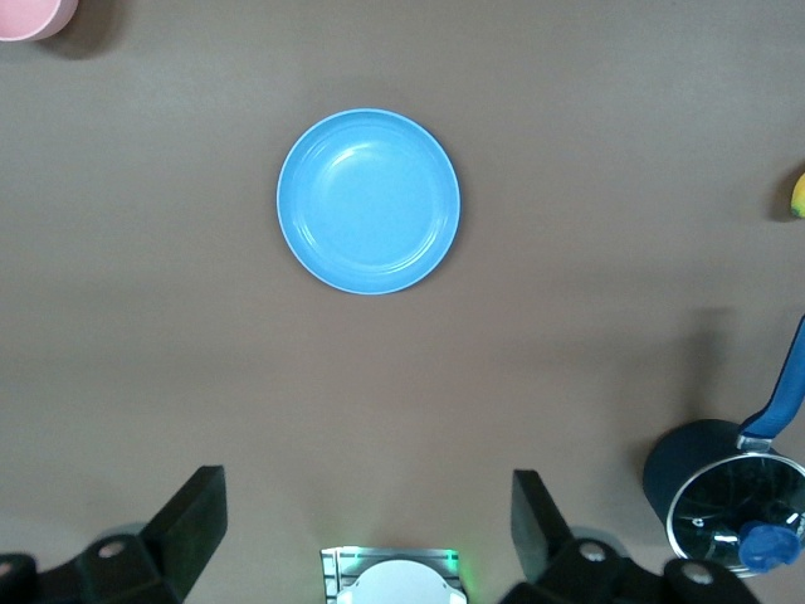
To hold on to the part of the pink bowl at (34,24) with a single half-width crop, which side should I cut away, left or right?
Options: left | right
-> right
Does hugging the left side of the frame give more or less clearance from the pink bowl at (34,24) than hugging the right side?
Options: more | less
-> less
